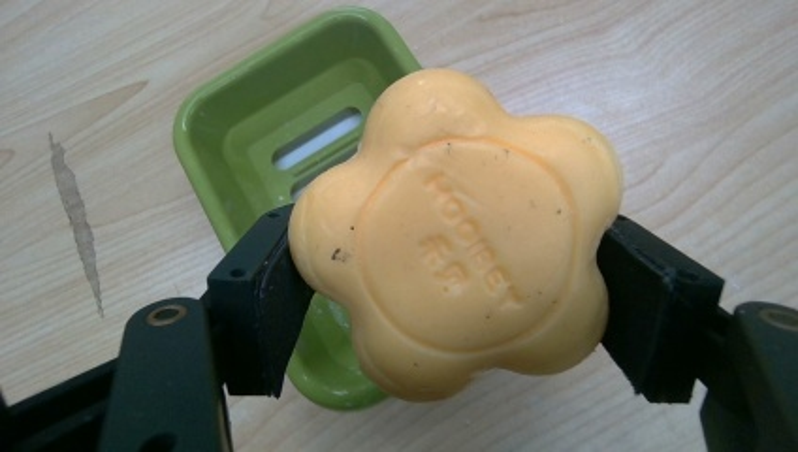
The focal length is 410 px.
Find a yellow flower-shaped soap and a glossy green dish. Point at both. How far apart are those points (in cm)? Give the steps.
Yellow flower-shaped soap: pixel (446, 228), depth ≈ 6.0 cm
Glossy green dish: pixel (283, 106), depth ≈ 17.0 cm
Gap across the image ≈ 7.5 cm
Depth gap = 17.0 − 6.0 = 11.0 cm
Straight-line distance = √(gap across the image² + depth gap²) = √(7.5² + 11.0²) = 13.3 cm
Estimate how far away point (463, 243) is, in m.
0.060
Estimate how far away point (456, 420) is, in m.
0.158
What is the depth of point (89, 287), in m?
0.182
